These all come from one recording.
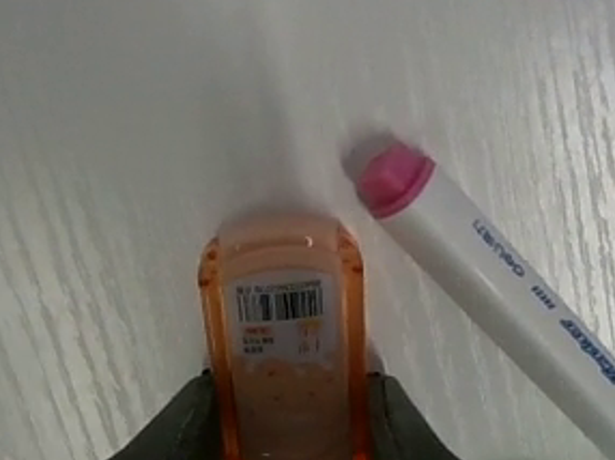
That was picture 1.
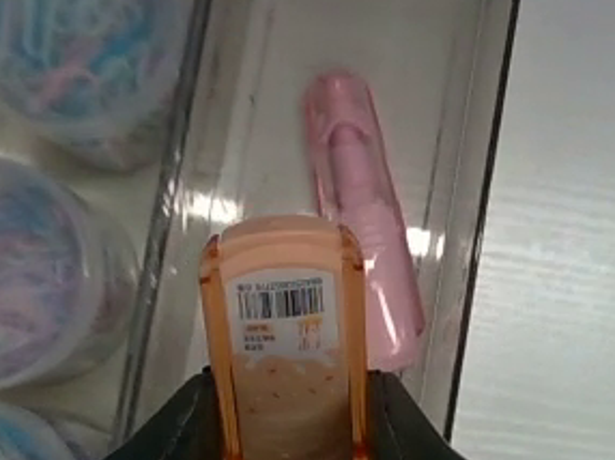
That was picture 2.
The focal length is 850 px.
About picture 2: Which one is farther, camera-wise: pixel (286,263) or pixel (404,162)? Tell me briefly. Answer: pixel (404,162)
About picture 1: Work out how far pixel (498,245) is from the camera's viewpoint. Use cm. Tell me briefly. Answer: Close to 13.9 centimetres.
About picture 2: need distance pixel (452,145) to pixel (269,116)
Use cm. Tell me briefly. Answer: Estimated: 5.7 centimetres.
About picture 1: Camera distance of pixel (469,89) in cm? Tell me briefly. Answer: Roughly 13.5 centimetres from the viewpoint.
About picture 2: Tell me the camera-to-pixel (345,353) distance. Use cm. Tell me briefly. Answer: Pixel (345,353) sits about 13.6 centimetres away.
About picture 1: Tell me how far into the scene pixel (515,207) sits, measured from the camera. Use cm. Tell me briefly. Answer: The camera is 14.0 centimetres from pixel (515,207).
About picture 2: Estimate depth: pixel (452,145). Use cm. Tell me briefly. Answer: 26.4 centimetres or so.
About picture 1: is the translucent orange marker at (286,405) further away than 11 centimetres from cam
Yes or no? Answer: yes
